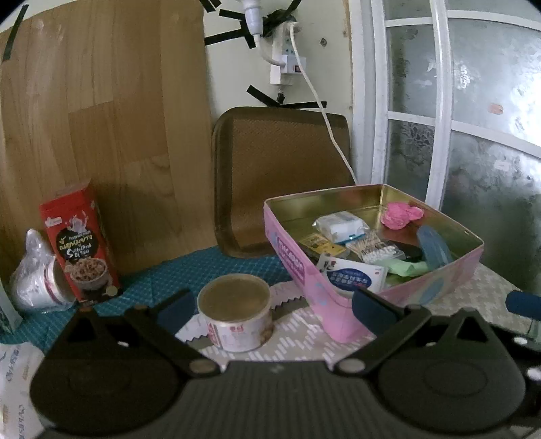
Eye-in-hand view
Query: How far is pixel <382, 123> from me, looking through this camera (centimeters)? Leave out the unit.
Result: 59
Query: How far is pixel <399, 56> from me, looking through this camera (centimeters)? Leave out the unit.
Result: 47
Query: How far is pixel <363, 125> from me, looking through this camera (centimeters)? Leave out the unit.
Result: 60
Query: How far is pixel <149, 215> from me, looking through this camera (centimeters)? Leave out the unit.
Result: 43
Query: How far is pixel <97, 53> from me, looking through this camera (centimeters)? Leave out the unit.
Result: 25
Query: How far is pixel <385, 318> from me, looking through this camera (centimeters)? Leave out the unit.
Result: 10
